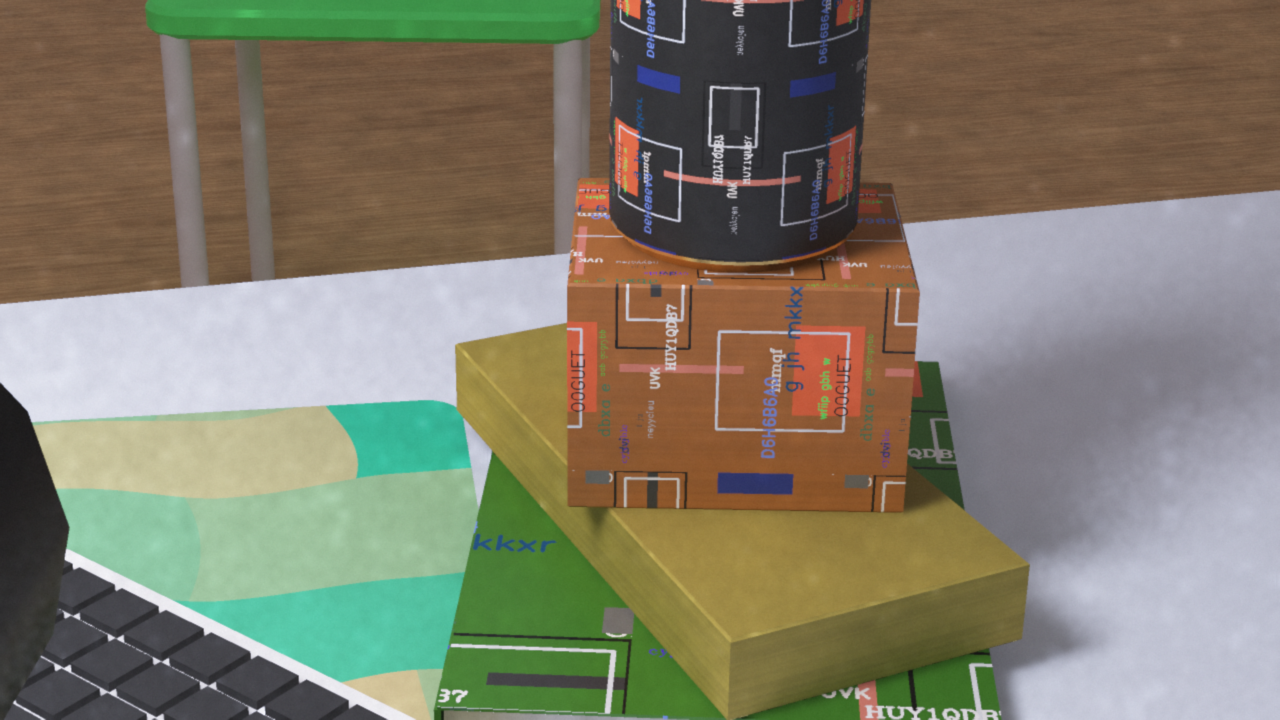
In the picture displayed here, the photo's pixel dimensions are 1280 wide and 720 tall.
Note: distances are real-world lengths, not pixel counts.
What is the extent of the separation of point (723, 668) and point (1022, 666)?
0.336 feet

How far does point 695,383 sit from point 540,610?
8.3 cm

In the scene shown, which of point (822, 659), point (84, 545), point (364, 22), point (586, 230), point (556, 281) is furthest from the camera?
point (364, 22)

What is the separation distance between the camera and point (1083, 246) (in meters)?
0.923

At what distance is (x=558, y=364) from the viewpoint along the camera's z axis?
73.0 centimetres

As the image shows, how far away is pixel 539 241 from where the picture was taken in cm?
274.8

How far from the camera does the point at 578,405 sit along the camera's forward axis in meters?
0.628

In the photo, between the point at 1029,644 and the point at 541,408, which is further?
the point at 541,408

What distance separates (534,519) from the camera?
69.1 cm

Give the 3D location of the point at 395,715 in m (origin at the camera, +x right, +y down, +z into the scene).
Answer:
(-0.066, 0.096, 0.588)

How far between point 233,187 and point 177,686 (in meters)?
2.366

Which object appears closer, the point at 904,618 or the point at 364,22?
the point at 904,618

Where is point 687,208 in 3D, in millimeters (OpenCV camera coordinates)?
(13, -43, 610)

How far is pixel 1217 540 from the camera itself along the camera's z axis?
0.704 metres

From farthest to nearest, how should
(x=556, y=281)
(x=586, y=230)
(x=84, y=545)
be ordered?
(x=556, y=281), (x=84, y=545), (x=586, y=230)

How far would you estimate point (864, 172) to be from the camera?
298.1cm

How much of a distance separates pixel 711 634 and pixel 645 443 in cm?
6.8

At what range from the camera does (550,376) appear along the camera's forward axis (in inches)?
28.43

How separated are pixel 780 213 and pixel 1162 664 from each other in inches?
6.95

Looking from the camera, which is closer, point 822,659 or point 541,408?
point 822,659

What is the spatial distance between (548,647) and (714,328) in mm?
104

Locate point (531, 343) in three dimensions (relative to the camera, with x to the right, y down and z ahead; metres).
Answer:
(-0.037, -0.006, 0.745)

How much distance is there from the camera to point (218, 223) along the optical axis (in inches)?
109.73
